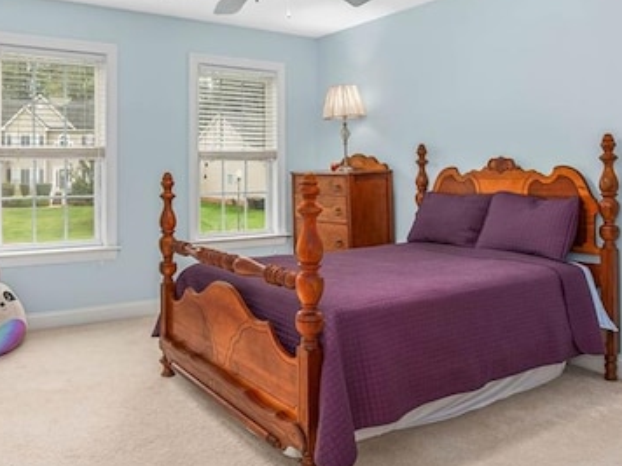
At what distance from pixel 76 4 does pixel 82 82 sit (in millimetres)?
583

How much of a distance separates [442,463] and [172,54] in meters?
3.77

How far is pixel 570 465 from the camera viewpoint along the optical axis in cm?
248

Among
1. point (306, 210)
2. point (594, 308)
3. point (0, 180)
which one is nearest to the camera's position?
point (306, 210)

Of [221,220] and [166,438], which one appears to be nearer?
[166,438]

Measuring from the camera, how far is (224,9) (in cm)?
324

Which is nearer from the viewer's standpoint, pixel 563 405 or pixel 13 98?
pixel 563 405

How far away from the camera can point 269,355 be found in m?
2.45

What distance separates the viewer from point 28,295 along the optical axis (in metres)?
4.36

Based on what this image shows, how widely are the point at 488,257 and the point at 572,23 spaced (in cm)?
153

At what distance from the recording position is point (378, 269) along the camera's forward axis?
3.13m

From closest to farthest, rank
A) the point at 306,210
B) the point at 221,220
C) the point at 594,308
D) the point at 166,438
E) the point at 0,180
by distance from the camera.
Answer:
the point at 306,210 → the point at 166,438 → the point at 594,308 → the point at 0,180 → the point at 221,220

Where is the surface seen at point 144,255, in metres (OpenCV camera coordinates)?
(-1.36, 0.18, 4.80)

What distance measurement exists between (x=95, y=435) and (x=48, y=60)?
2.96 meters

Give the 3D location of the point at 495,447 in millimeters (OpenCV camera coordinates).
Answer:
(775, 906, 2620)

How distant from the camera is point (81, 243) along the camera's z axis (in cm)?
463

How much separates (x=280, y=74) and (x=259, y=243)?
1.57 metres

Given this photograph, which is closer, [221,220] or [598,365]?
[598,365]

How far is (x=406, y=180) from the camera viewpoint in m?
4.83

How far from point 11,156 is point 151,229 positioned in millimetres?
1176

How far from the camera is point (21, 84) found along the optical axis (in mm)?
4312

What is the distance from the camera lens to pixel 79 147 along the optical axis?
453 centimetres

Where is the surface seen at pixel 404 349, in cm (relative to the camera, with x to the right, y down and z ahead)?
(37, 46, 242)
